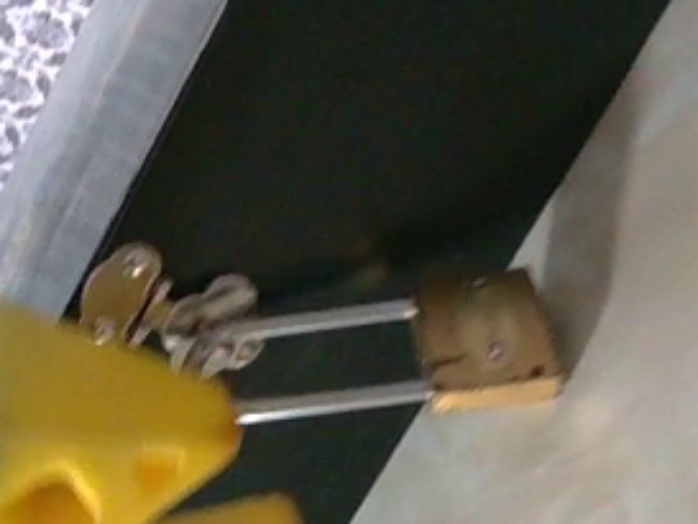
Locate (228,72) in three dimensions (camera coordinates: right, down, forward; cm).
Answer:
(-2.3, -3.6, 19.1)

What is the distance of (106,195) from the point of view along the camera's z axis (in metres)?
0.207

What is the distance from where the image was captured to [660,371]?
0.583 feet

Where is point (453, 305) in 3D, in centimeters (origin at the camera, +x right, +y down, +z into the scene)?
(2.1, 0.9, 20.3)

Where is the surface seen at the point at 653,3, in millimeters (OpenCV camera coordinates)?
(65, -55, 215)

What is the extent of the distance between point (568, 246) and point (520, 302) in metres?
0.021

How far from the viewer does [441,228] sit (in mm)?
221

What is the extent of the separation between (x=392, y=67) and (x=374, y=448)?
3.56 inches

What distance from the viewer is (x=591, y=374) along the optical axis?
193mm

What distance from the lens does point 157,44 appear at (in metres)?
0.221

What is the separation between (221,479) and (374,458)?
0.037m

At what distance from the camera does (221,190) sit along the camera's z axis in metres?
0.201

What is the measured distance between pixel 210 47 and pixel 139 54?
51 millimetres

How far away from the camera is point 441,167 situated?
0.215 metres

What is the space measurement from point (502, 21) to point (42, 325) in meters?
0.114

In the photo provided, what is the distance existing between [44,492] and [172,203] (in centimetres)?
8.2

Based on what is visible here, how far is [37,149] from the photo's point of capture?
31.9 centimetres

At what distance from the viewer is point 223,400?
0.467 ft
